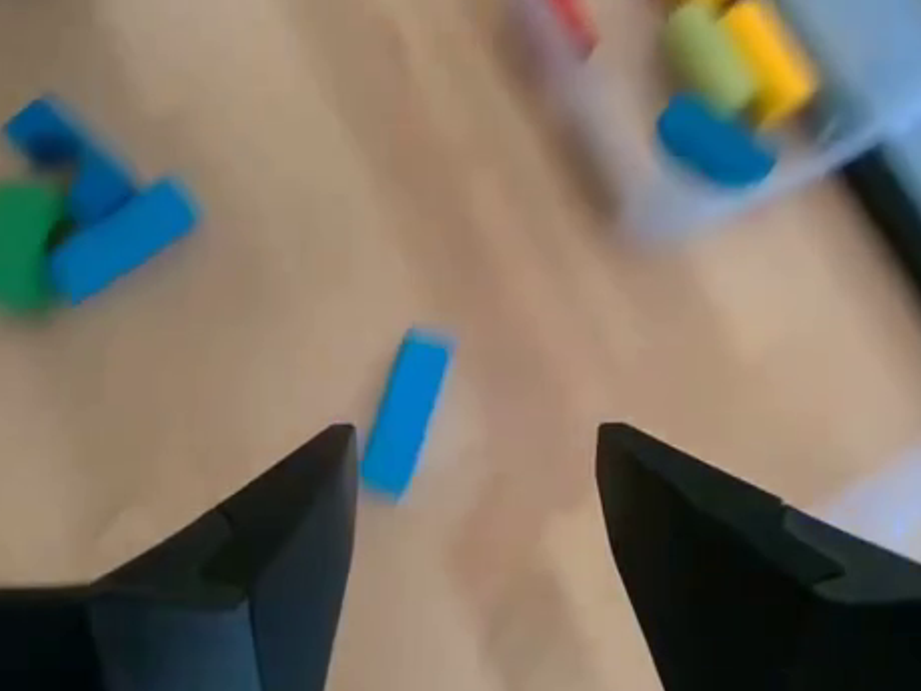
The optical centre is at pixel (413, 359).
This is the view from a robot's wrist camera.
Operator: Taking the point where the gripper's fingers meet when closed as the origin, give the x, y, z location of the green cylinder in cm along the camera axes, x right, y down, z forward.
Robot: [13.8, -17.2, 22.0]
